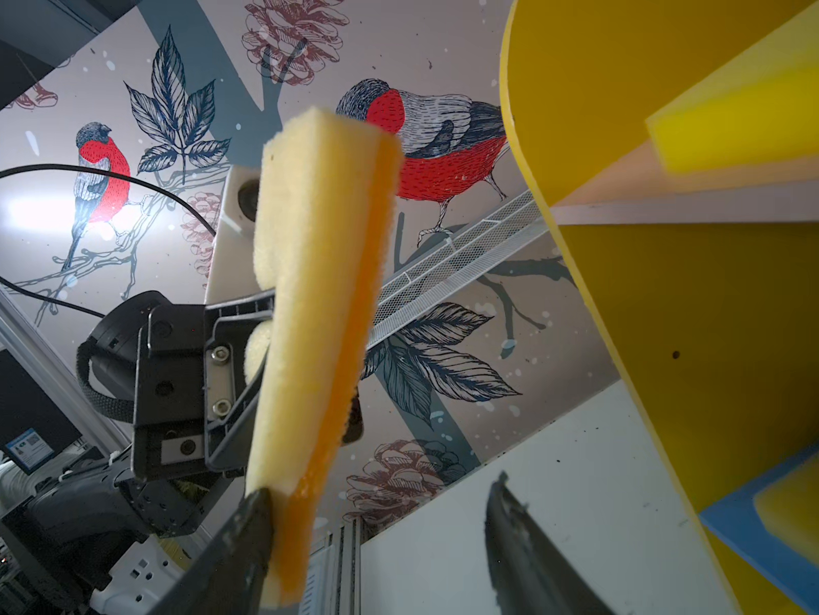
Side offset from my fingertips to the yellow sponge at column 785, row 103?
Just about 122 mm to the right.
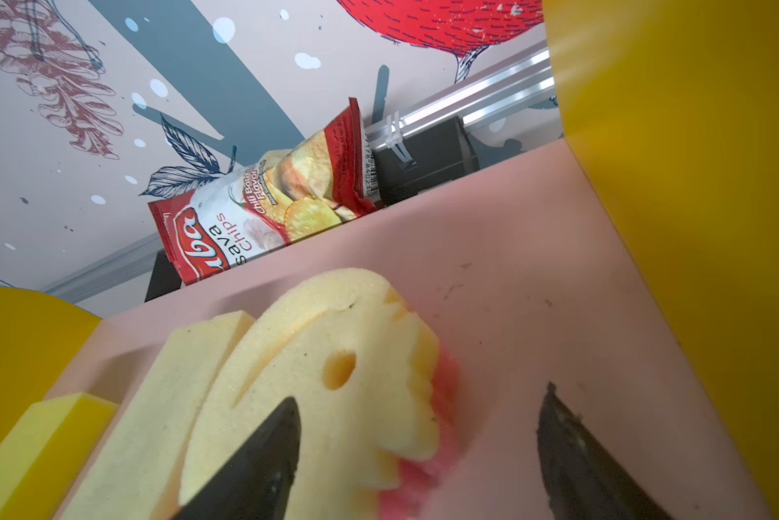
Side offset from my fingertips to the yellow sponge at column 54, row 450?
Just about 228 mm to the left.
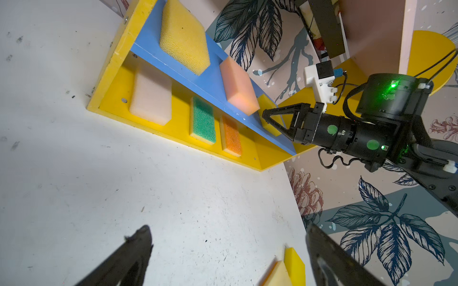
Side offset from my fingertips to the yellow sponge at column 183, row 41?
Just about 58 mm to the left.
